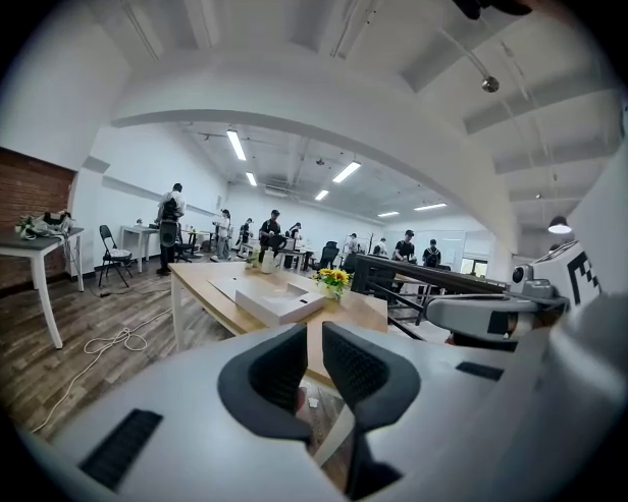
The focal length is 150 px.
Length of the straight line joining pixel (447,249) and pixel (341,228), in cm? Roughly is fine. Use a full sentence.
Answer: The segment joining pixel (447,249) and pixel (341,228) has a length of 385 centimeters.
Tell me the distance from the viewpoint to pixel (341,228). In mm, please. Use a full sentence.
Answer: Measured from the camera, pixel (341,228) is 6022 millimeters away.
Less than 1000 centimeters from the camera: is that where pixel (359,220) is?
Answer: yes
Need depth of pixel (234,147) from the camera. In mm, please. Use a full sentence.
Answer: From where the picture was taken, pixel (234,147) is about 2790 millimeters away.
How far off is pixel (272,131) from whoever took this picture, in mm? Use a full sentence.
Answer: Pixel (272,131) sits 2915 millimeters from the camera.
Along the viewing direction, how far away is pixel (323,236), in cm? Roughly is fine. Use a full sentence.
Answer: The camera is separated from pixel (323,236) by 594 centimeters.
